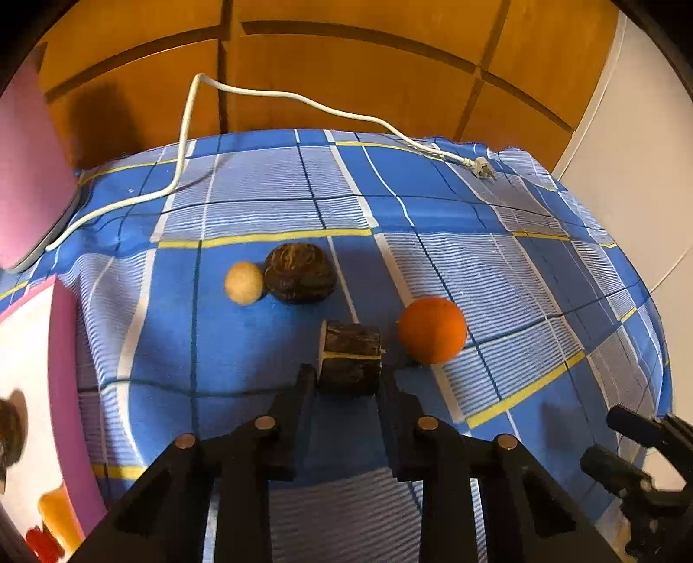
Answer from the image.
| sensor-to-larger dark round fruit near 300,272 distance | 0.15 m |
| the small pale round fruit near 244,283 z distance from camera | 0.14 m |
| the spot at 428,98 farther than the spot at 469,236 by | 0.08 m |
| depth at the orange near 432,329 | 0.13 m |
| camera range to the spot at 253,120 | 0.29 m |
| the orange near 432,329 to the larger dark round fruit near 300,272 dist | 0.08 m |
| the spot at 411,351 depth value | 0.14 m |
| the spot at 374,438 → the spot at 533,155 length | 0.69 m |
